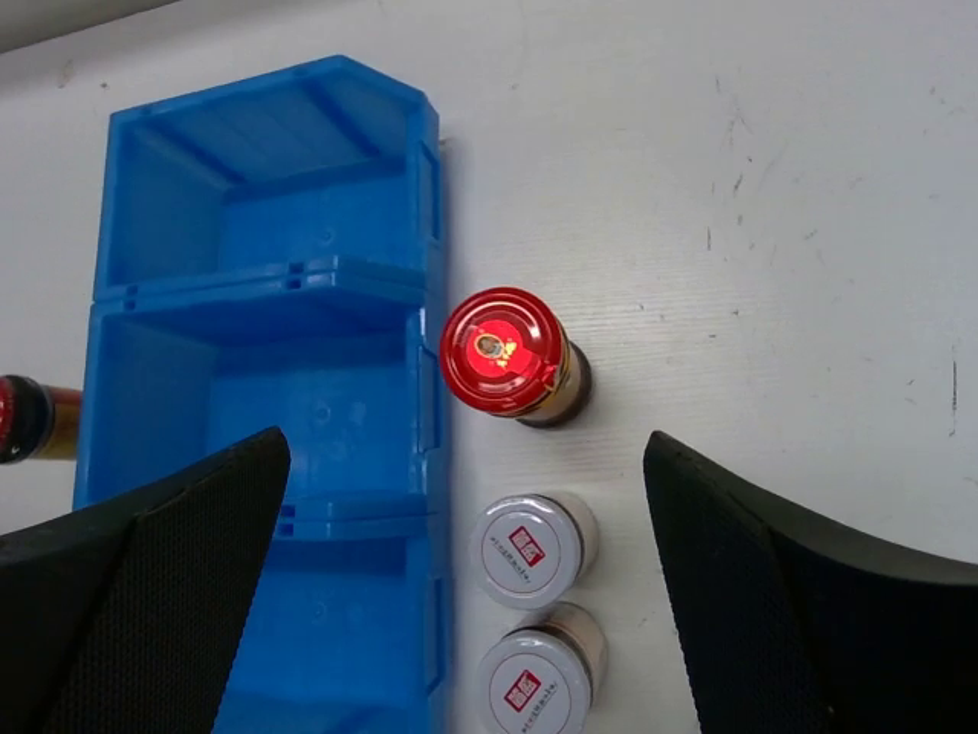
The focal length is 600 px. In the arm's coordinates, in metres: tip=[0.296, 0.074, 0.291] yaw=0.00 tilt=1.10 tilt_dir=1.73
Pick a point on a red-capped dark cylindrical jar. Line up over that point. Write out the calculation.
Red-capped dark cylindrical jar: pixel (511, 363)
Spot straight below the gripper: (603, 475)
Offset right in the image ≈ -0.026 m
Offset up in the image ≈ 0.051 m
Image right, in the arm's axes = (cos(yaw), sin(yaw)) = (cos(0.00), sin(0.00)) = (1.000, 0.000)
Image up, in the arm's axes = (-sin(yaw), cos(yaw)) = (0.000, 1.000)
Move = offset right × image right + offset up × image up = -0.026 × (1.000, 0.000) + 0.051 × (0.000, 1.000) = (-0.026, 0.051) m
New position = tip + move = (0.296, 0.074) + (-0.026, 0.051) = (0.270, 0.125) m
Distance to move = √((-0.026)² + 0.051²) = 0.057 m
Already lined up (within 0.02 m)? 0.057 ≥ 0.02, so no
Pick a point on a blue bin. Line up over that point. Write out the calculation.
Blue bin: pixel (269, 271)
Spot straight below the gripper: (603, 475)
Offset right in the image ≈ -0.192 m
Offset up in the image ≈ 0.125 m
Image right, in the arm's axes = (cos(yaw), sin(yaw)) = (cos(0.00), sin(0.00)) = (1.000, 0.000)
Image up, in the arm's axes = (-sin(yaw), cos(yaw)) = (0.000, 1.000)
Move = offset right × image right + offset up × image up = -0.192 × (1.000, 0.000) + 0.125 × (0.000, 1.000) = (-0.192, 0.125) m
New position = tip + move = (0.296, 0.074) + (-0.192, 0.125) = (0.104, 0.199) m
Distance to move = √((-0.192)² + 0.125²) = 0.229 m
Already lined up (within 0.02 m)? 0.229 ≥ 0.02, so no
